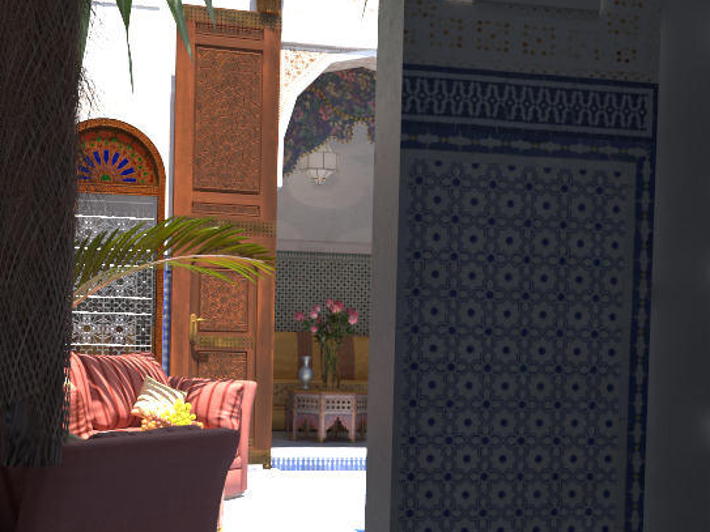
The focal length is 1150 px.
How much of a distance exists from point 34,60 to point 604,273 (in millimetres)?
1047

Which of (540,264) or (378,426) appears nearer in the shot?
(378,426)

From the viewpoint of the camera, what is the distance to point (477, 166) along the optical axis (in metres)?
1.83

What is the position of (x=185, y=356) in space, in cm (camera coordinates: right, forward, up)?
(-92, 617, -49)

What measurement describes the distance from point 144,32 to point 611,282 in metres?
4.90

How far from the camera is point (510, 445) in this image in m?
1.81

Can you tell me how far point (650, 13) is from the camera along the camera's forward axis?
6.27 feet

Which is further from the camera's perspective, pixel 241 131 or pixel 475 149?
pixel 241 131

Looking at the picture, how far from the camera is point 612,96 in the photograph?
6.19 feet

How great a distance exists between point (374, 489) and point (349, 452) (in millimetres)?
4924

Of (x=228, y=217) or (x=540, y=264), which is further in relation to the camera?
(x=228, y=217)

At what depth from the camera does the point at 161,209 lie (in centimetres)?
630

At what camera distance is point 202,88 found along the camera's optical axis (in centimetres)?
629

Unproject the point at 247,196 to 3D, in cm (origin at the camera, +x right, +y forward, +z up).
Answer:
(-59, 633, 37)

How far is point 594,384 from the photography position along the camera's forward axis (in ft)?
6.08

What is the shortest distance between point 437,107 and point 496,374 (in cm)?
43

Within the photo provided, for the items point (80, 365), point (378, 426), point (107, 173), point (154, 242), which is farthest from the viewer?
point (107, 173)

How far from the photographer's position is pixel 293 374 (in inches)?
333

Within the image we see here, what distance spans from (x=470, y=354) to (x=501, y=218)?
22cm

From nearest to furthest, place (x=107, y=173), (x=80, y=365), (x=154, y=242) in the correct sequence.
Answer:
(x=80, y=365) < (x=154, y=242) < (x=107, y=173)

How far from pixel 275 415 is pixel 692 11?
634 centimetres

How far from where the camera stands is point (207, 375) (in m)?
6.22

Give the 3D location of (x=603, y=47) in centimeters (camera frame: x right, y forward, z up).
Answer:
(40, 189, 35)
